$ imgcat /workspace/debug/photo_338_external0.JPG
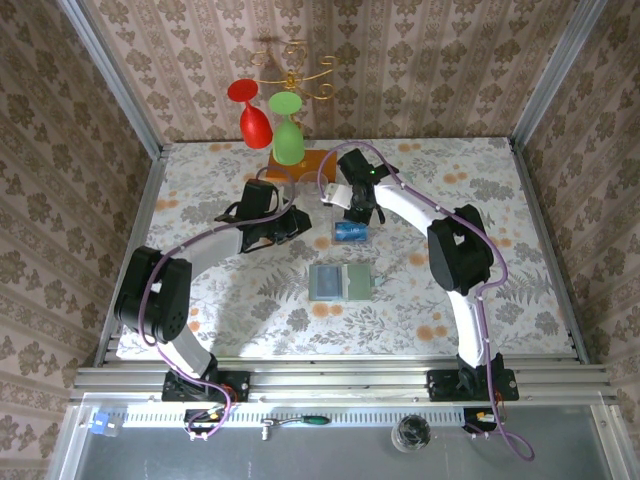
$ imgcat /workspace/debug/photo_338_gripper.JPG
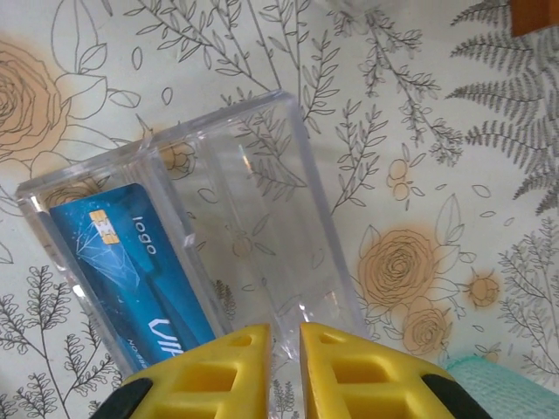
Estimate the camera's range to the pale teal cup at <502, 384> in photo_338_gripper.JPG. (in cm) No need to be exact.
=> 16 cm.
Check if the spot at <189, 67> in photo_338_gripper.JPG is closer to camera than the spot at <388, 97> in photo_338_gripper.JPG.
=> Yes.
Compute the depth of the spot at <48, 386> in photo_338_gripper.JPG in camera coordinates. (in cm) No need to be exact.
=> 13 cm.
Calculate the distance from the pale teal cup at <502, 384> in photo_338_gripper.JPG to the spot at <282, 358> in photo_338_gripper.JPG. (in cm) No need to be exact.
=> 10 cm.
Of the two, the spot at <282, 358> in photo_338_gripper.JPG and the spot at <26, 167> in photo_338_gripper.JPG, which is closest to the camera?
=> The spot at <26, 167> in photo_338_gripper.JPG.
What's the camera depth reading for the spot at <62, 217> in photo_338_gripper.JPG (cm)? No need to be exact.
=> 11 cm.
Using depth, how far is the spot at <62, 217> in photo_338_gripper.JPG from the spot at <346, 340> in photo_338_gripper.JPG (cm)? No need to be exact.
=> 9 cm.
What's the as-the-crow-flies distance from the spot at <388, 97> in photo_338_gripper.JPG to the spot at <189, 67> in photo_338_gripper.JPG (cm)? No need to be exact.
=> 8 cm.
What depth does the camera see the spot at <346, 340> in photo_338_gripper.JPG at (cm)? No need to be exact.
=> 8 cm.
